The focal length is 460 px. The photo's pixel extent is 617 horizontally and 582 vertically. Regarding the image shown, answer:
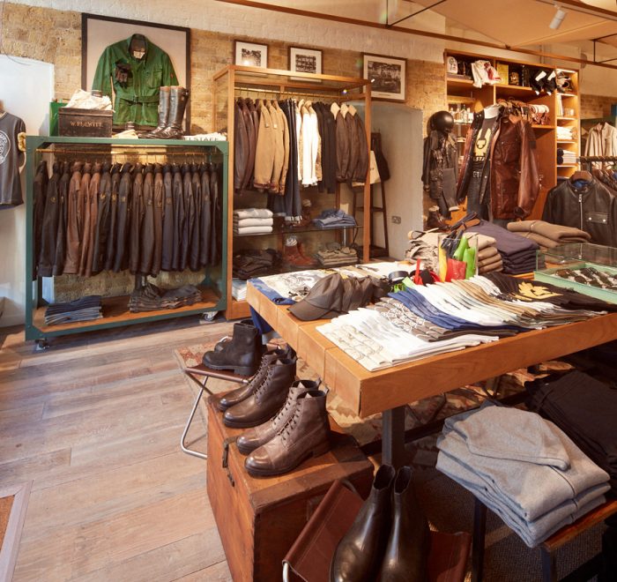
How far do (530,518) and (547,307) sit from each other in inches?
31.2

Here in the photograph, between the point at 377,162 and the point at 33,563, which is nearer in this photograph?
the point at 33,563

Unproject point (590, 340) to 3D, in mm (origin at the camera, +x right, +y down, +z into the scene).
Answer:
(1004, 177, 1646)

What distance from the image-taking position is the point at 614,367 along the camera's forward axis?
2.23 meters

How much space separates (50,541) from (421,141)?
5.59m

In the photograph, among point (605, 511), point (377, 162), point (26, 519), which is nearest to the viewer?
point (605, 511)

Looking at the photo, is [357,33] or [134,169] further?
[357,33]

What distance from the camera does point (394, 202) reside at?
22.0 ft

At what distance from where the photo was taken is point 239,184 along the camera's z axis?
406cm

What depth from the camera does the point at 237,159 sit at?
4043mm

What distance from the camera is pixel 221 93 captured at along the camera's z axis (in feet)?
14.5

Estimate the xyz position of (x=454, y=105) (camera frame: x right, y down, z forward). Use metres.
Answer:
(1.98, -2.52, 6.28)

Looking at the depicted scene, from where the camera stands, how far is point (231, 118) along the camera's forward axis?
3.86m

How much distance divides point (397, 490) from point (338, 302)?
26.7 inches

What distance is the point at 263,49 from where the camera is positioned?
4691 mm

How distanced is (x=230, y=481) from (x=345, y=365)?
0.57 m

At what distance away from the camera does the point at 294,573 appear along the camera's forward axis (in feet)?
3.95

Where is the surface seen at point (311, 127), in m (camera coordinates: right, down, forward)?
(0.03, -1.55, 4.39)

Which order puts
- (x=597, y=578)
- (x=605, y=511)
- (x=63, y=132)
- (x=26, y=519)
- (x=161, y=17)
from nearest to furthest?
1. (x=605, y=511)
2. (x=597, y=578)
3. (x=26, y=519)
4. (x=63, y=132)
5. (x=161, y=17)

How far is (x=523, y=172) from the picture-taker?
453 centimetres

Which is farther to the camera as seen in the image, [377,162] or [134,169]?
[377,162]

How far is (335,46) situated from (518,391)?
4.12 m

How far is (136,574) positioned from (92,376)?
1801 millimetres
